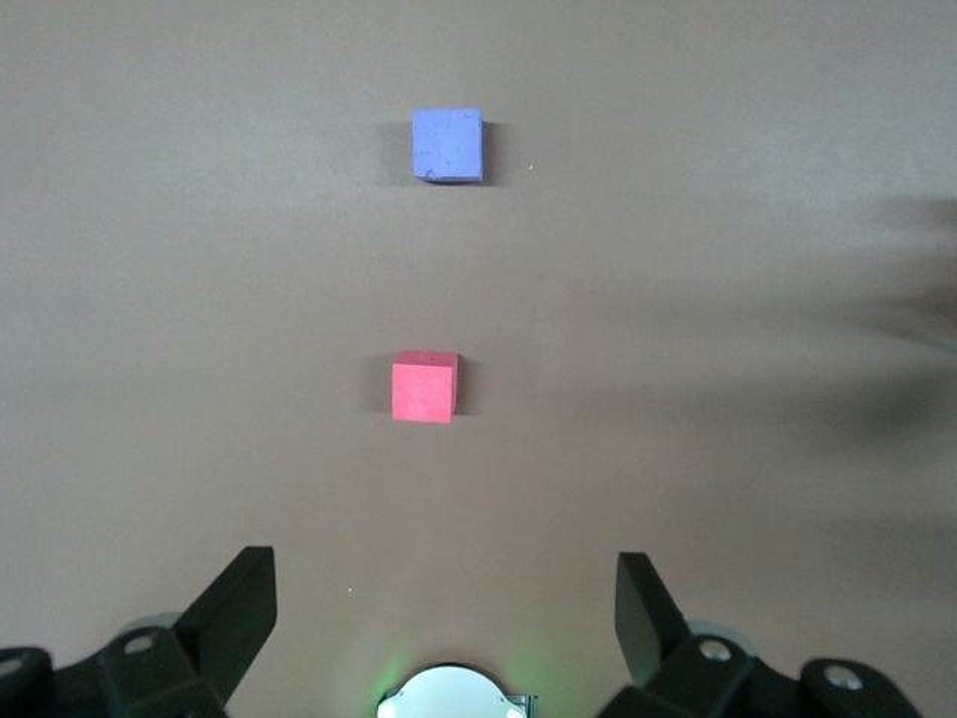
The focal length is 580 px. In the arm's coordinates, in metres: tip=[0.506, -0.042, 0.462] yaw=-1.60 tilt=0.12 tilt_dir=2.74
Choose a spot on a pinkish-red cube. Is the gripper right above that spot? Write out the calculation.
Pinkish-red cube: at (423, 374)
Where the gripper would land: (492, 337)
Error right in the image ~ -0.066 m
Error up in the image ~ -0.027 m
Image right, in the arm's axes = (cos(yaw), sin(yaw)) = (cos(-1.60), sin(-1.60)) = (-0.029, -1.000)
Image up, in the arm's axes = (-sin(yaw), cos(yaw)) = (1.000, -0.029)
Move = error right * image right + error up * image up = -0.066 * (-0.029, -1.000) + (-0.027) * (1.000, -0.029) = (-0.025, 0.067) m
Target = tip + move = (0.506, -0.042) + (-0.025, 0.067) = (0.481, 0.025) m
Length of the move = sqrt((-0.025)**2 + 0.067**2) = 0.072 m
Lined up (within 0.02 m)? 0.072 >= 0.02, so no
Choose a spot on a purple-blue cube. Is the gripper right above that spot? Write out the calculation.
Purple-blue cube: at (446, 133)
Where the gripper would land: (492, 337)
Error right in the image ~ -0.037 m
Error up in the image ~ 0.196 m
Image right, in the arm's axes = (cos(yaw), sin(yaw)) = (cos(-1.60), sin(-1.60)) = (-0.029, -1.000)
Image up, in the arm's axes = (-sin(yaw), cos(yaw)) = (1.000, -0.029)
Move = error right * image right + error up * image up = -0.037 * (-0.029, -1.000) + 0.196 * (1.000, -0.029) = (0.197, 0.031) m
Target = tip + move = (0.506, -0.042) + (0.197, 0.031) = (0.703, -0.011) m
Length of the move = sqrt(0.197**2 + 0.031**2) = 0.199 m
Lined up (within 0.02 m)? 0.199 >= 0.02, so no
